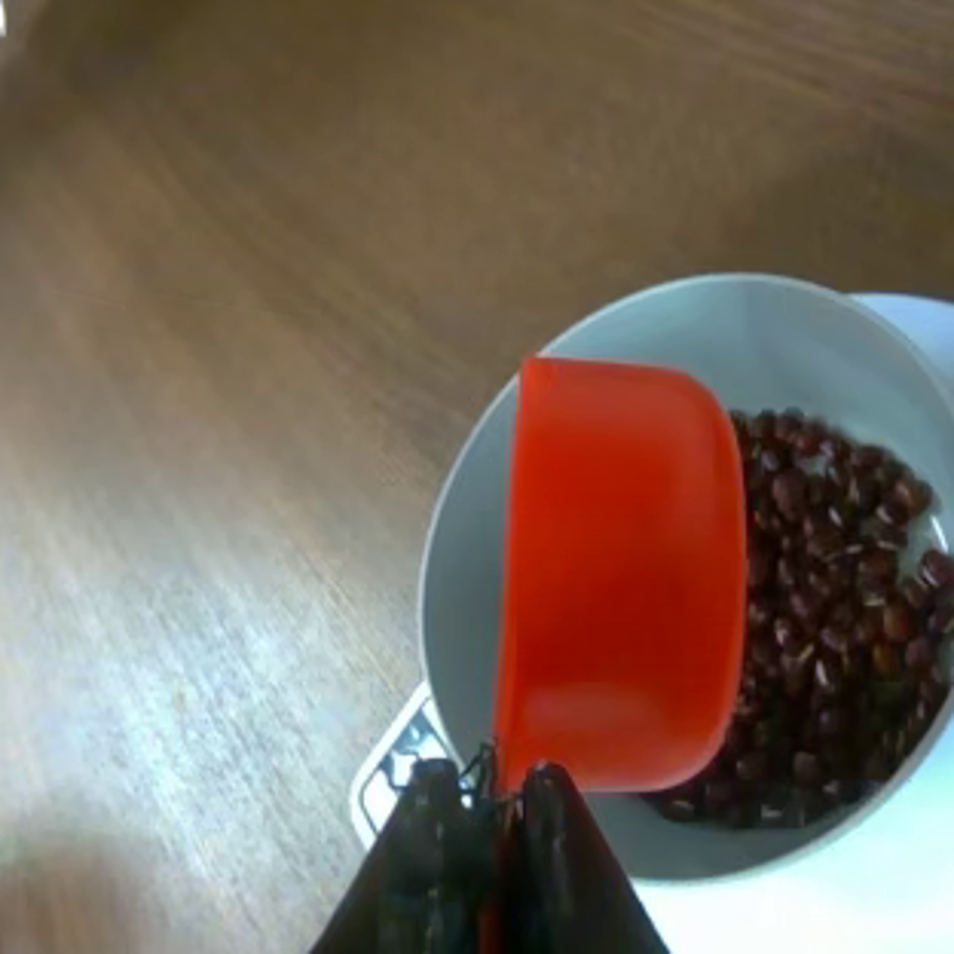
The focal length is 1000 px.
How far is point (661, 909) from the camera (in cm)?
23.0
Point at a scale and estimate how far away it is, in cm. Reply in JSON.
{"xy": [921, 906], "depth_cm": 18.9}
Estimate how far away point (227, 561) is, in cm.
40.8
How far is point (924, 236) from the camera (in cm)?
27.7
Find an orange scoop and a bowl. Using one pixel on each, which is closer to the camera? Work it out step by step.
Orange scoop: pixel (628, 542), depth ~ 10.6 cm
Bowl: pixel (784, 343), depth ~ 21.1 cm
Comparison: 10.6 < 21.1
Closer to the camera: orange scoop
